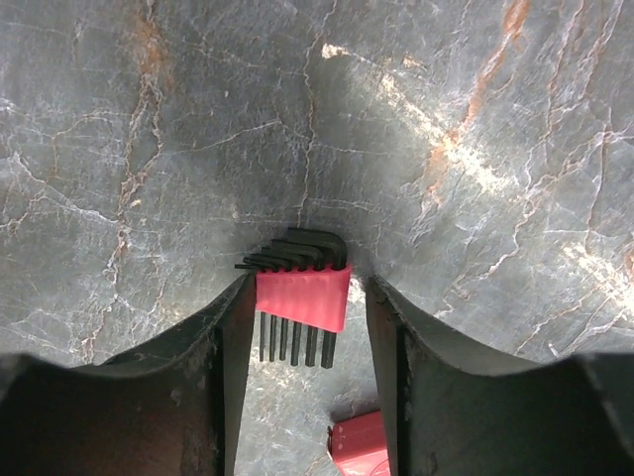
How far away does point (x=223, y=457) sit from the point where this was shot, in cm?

9.6 centimetres.

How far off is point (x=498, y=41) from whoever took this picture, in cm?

11.7 centimetres.

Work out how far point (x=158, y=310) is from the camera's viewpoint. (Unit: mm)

159 millimetres.

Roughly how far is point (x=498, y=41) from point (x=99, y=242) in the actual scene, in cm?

15.4 centimetres.

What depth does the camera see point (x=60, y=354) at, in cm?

17.0 centimetres.

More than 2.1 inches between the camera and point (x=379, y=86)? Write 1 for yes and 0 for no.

1

